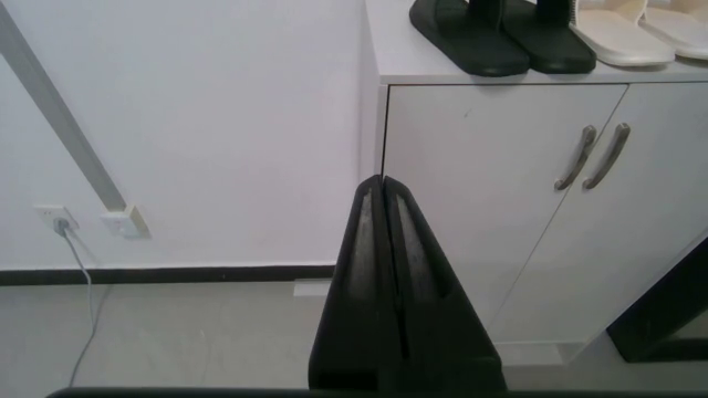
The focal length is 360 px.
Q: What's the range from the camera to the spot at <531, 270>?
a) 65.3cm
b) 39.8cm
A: a)
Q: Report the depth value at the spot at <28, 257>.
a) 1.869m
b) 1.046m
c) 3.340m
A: b)
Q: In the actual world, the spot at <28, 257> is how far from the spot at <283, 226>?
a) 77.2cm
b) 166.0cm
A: a)
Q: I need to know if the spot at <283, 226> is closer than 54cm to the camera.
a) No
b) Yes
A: a)
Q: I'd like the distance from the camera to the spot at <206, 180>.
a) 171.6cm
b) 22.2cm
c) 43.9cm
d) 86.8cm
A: d)
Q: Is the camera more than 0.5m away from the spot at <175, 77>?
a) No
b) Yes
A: b)
